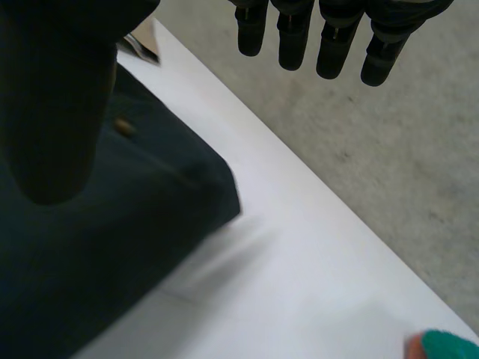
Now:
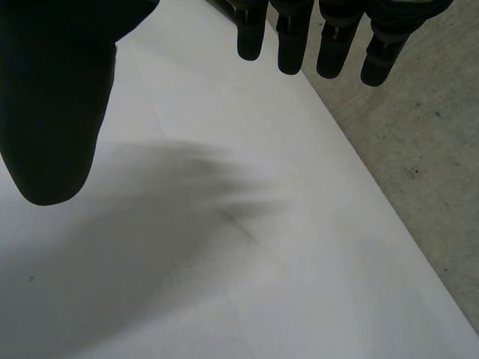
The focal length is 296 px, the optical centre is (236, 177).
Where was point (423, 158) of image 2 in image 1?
[348, 142]
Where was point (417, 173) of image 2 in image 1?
[346, 157]
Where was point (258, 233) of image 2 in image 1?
[196, 290]
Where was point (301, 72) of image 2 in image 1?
[221, 82]
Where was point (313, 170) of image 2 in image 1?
[247, 191]
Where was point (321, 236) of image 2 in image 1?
[263, 261]
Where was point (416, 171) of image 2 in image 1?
[345, 155]
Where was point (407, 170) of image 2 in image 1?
[337, 156]
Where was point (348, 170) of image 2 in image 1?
[283, 173]
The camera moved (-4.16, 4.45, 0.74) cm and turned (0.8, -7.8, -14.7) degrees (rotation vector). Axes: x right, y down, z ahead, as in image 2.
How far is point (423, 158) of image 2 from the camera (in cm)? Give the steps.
Same point in image 1: (348, 142)
Lens distortion: small
Corrected for the turn = (348, 142) rotated by (-0.8, 7.8, 14.7) degrees = (402, 181)
Disparity in y = 181 - 158 = 23 px
Pixels from centre = 181 - 177 = 4 px
Depth = (focal length × move down - pixels from centre × move ahead) / disparity = (296 × 4.45 - 4 × 0.74) / 23 = (1317.2 - 2.96) / 23 = 1314.24 / 23 = 57.1 cm
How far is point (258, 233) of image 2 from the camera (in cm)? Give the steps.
Same point in image 1: (196, 290)
Lens distortion: small
Corrected for the turn = (196, 290) rotated by (-0.8, 7.8, 14.7) degrees = (208, 284)
Disparity in y = 284 - 233 = 51 px
Pixels from centre = 284 - 177 = 107 px
Depth = (focal length × move down - pixels from centre × move ahead) / disparity = (296 × 4.45 - 107 × 0.74) / 51 = (1317.2 - 79.18) / 51 = 1238.02 / 51 = 24.3 cm
